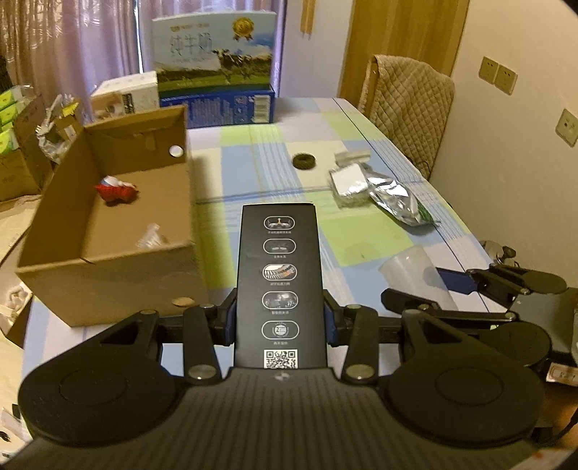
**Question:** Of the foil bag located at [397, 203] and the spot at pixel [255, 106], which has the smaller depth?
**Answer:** The foil bag located at [397, 203].

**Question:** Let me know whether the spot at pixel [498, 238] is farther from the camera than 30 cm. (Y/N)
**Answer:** Y.

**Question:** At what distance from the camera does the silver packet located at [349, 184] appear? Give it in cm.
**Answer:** 46 cm.

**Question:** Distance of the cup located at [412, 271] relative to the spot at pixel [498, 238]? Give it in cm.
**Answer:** 91 cm.

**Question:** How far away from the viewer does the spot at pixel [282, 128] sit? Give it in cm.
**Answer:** 65 cm.

